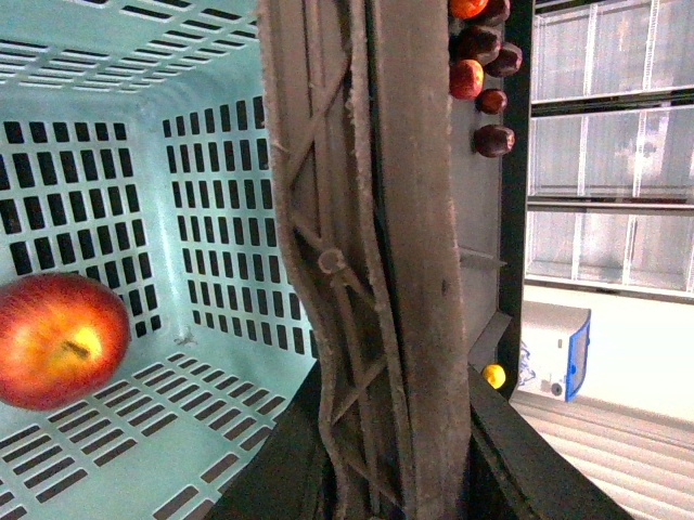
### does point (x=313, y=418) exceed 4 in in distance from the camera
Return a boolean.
False

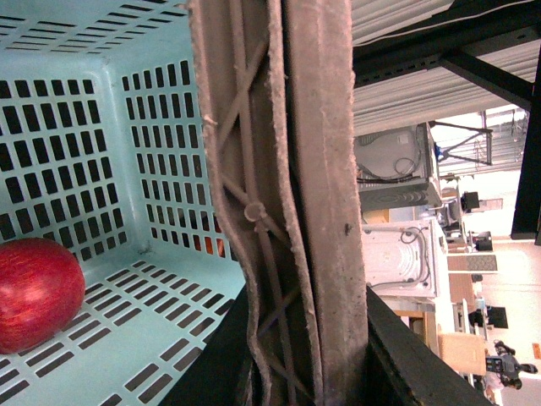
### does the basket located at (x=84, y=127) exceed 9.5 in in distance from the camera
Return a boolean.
True

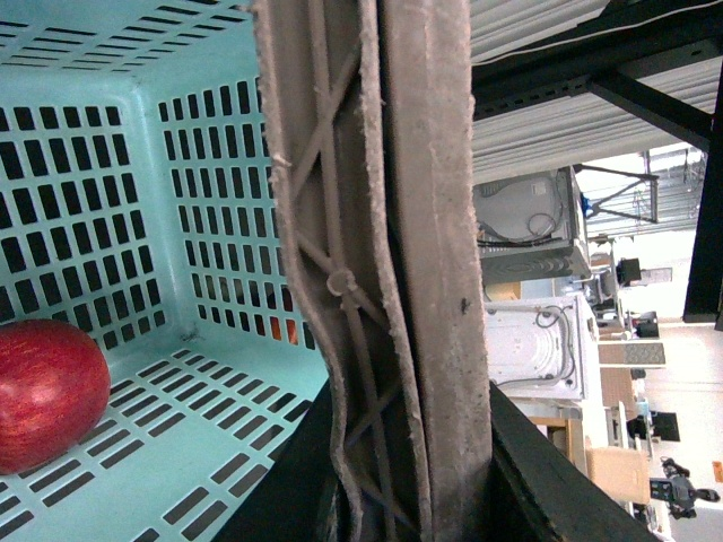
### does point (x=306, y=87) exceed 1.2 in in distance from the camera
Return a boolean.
True

